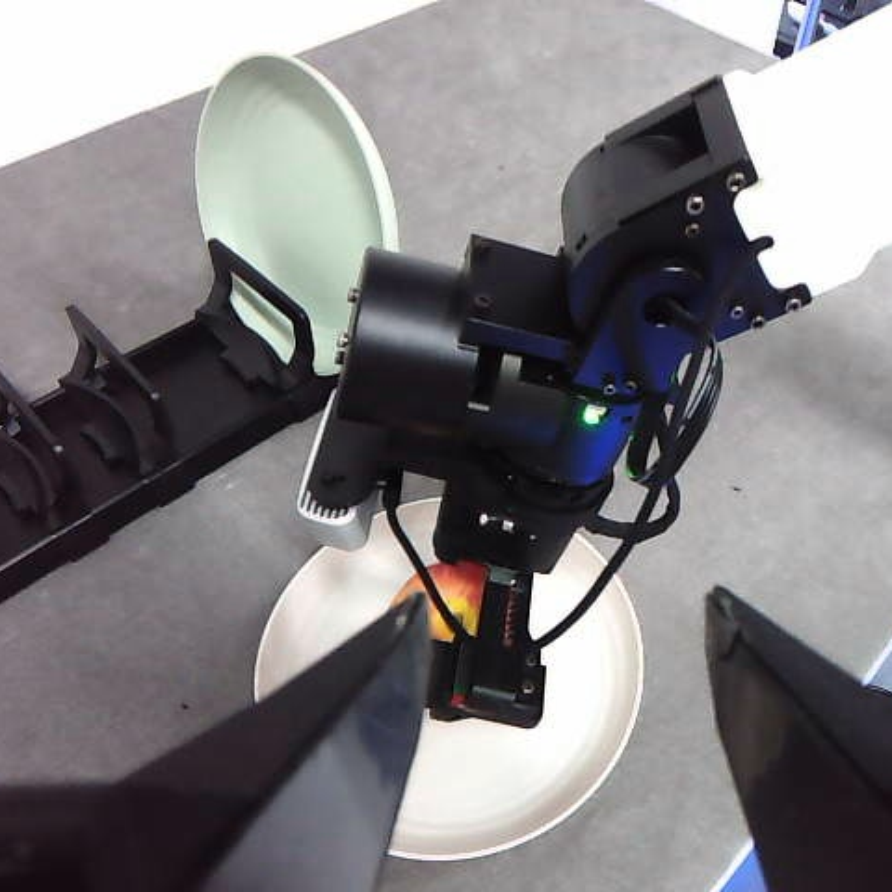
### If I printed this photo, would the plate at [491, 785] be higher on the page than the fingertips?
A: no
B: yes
A

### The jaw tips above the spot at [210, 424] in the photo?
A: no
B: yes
A

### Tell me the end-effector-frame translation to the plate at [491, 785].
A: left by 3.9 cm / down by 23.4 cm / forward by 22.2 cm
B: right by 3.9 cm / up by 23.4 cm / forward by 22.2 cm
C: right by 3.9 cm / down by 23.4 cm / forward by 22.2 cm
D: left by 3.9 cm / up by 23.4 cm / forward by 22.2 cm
A

